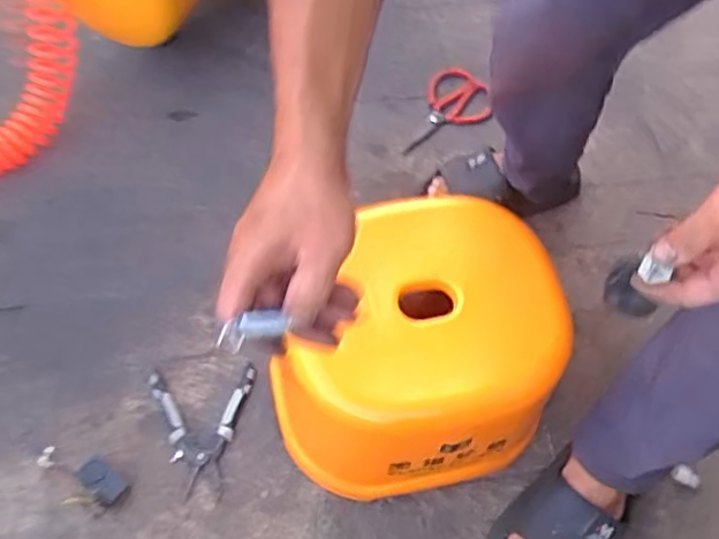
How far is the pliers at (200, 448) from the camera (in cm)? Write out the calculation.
Edges: (250, 362), (185, 499)
Physical span across the view ~ 18.2 cm
Span in the image = sqrt((250 - 185)**2 + (499 - 362)**2) = 152 px
Focal length ~ 720 px
Distance from the camera = focal length * physical span / span in the image = 720 * 18.2 / 152 = 86.2 cm
